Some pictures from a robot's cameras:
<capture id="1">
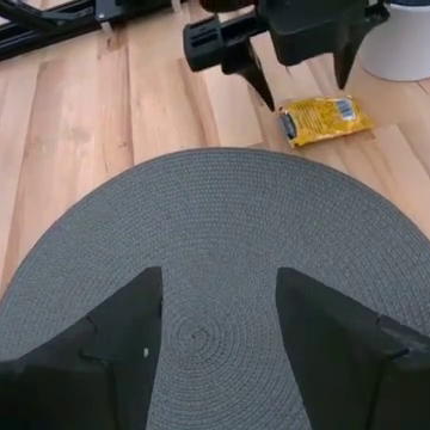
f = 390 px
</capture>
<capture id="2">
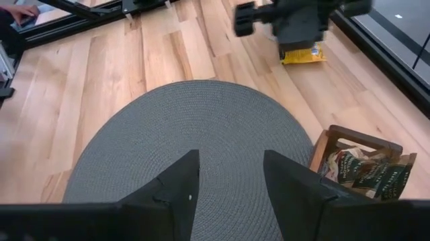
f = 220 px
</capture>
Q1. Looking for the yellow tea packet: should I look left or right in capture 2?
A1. Right.

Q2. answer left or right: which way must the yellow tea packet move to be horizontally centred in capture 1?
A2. Left.

